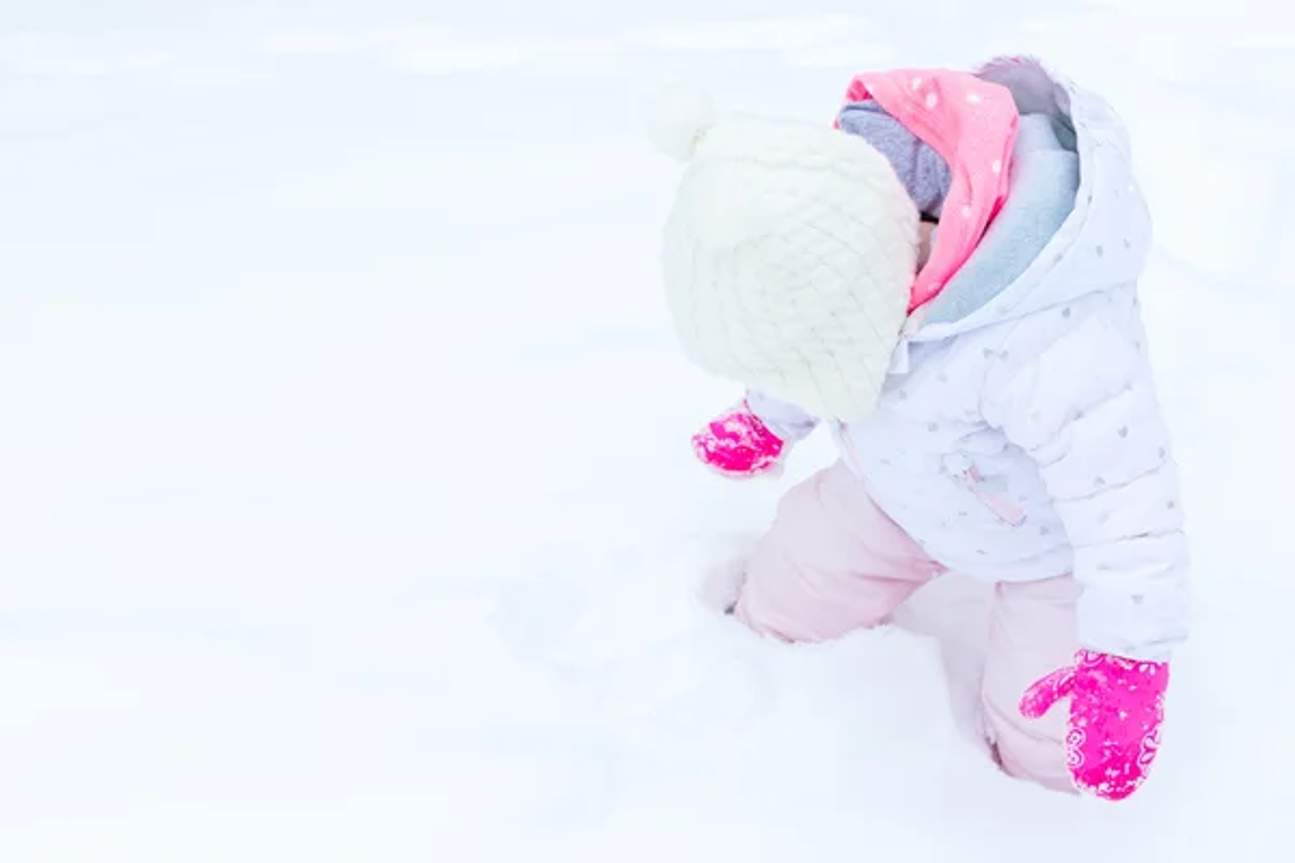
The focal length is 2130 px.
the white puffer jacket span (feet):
1.4
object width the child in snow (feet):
1.0
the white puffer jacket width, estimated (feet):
1.0
